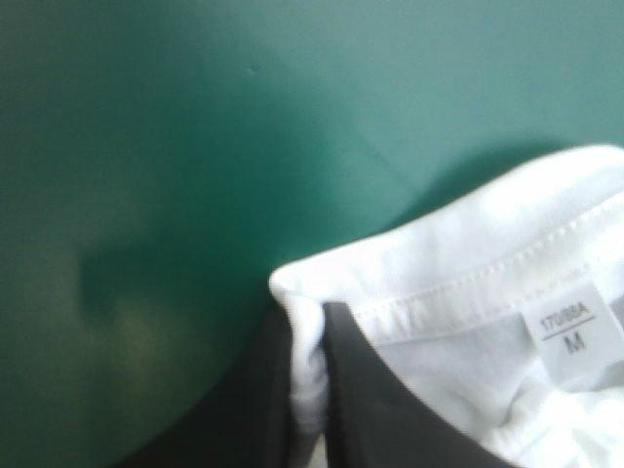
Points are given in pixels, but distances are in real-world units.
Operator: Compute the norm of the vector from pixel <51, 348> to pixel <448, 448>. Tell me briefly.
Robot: Straight line: 9.0 cm.
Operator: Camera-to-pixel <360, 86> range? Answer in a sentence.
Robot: That's 10.3 cm.
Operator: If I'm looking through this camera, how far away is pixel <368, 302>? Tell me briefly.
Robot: Close to 11.8 cm.
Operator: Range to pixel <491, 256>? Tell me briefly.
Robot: Roughly 11.8 cm.
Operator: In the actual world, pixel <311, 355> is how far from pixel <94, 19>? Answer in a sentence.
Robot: I get 8.3 cm.
